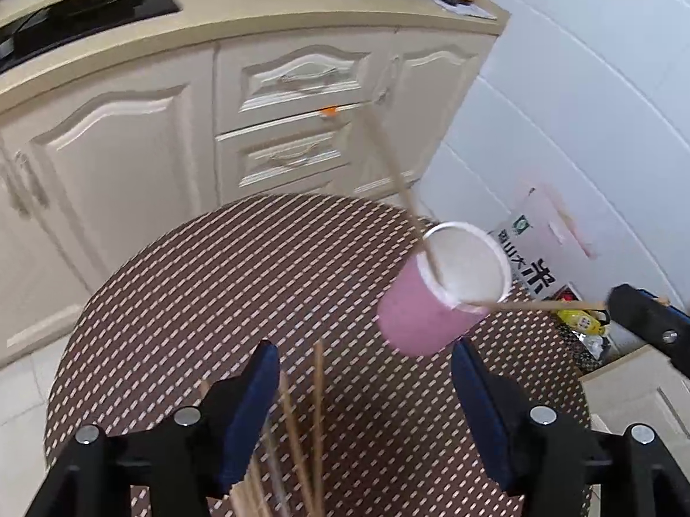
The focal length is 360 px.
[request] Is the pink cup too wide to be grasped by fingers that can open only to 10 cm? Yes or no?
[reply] No.
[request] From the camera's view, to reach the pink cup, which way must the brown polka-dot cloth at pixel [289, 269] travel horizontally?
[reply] right
